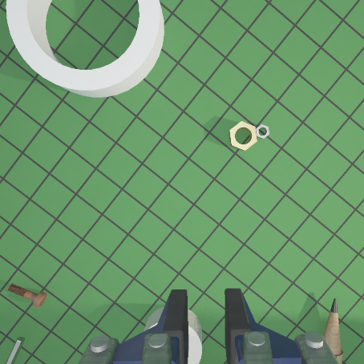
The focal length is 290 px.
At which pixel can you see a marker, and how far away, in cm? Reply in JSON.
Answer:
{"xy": [333, 333], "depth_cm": 22.0}

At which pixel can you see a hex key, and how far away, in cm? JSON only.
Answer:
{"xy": [14, 354], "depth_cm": 24.8}

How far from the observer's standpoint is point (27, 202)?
0.792 feet

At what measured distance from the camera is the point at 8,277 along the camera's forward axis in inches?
9.76

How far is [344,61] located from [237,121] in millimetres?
95

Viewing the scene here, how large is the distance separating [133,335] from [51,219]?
11.6 centimetres

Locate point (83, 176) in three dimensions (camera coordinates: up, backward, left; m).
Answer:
(0.004, -0.237, 0.078)

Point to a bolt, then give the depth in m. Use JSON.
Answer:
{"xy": [28, 294], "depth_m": 0.239}

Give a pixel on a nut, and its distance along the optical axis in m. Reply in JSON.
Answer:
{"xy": [251, 132], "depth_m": 0.215}

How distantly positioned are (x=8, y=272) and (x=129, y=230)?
0.104 meters

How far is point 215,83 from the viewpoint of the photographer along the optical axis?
22.4 cm

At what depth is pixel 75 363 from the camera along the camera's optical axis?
251mm

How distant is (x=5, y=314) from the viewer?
251mm

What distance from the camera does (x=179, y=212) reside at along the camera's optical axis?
0.234m

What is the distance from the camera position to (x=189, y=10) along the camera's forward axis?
8.67 inches

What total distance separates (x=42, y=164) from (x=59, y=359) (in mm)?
162

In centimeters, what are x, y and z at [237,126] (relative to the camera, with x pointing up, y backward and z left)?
(4.1, -21.5, -4.1)

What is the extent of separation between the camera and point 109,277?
243mm
